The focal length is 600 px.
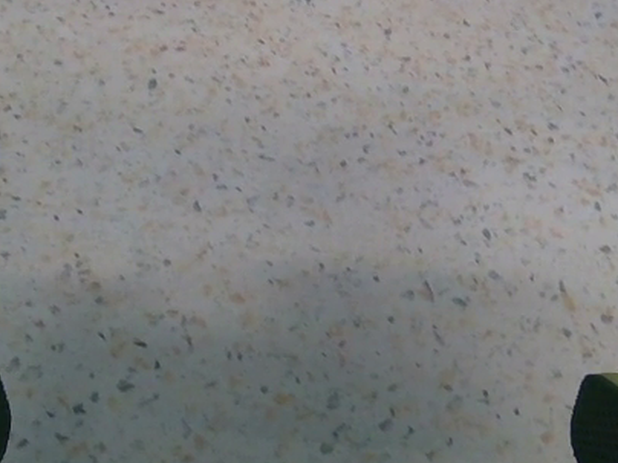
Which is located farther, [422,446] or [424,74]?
[424,74]

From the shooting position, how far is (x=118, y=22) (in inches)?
9.14

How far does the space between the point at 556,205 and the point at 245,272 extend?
0.10 m

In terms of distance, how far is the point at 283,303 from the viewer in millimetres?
171

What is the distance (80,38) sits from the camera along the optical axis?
0.23 metres

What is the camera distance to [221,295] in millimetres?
171

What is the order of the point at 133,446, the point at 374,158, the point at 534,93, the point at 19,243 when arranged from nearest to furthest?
the point at 133,446
the point at 19,243
the point at 374,158
the point at 534,93

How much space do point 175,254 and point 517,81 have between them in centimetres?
14.4

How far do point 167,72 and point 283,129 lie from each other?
0.05 metres

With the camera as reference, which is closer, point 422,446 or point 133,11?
point 422,446

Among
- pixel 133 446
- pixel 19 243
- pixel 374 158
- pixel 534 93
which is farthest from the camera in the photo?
pixel 534 93

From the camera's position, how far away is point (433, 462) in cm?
15.1

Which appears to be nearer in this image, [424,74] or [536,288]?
[536,288]

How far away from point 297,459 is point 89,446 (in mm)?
51

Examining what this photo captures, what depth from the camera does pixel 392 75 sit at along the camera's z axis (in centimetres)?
22.4

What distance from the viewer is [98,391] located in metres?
0.15

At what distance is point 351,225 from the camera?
7.35 inches

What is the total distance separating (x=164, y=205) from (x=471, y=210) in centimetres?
9.8

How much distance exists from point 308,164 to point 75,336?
0.09 metres

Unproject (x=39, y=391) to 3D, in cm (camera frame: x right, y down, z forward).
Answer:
(-7.0, 4.1, 15.3)

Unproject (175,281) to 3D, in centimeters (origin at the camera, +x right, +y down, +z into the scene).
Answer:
(-3.9, 1.4, 17.3)

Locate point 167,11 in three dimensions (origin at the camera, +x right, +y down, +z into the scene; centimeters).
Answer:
(-5.9, -9.1, 23.7)

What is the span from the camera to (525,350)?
0.17 metres
